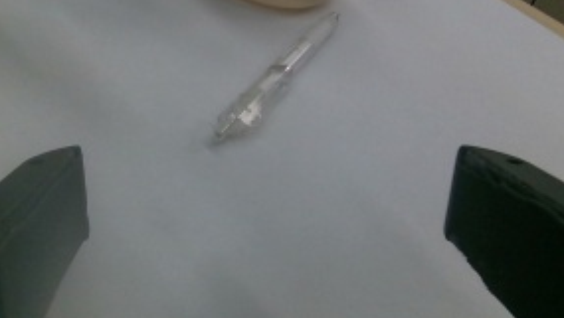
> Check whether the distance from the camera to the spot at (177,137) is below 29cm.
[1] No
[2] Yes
2
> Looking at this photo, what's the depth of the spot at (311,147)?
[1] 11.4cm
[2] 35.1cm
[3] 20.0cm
3
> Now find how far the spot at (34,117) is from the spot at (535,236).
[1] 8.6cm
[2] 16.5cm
2
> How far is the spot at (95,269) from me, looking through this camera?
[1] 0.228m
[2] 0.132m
2
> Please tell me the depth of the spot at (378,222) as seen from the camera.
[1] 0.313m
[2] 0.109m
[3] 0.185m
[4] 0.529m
3
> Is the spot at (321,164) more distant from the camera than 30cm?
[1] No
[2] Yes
1
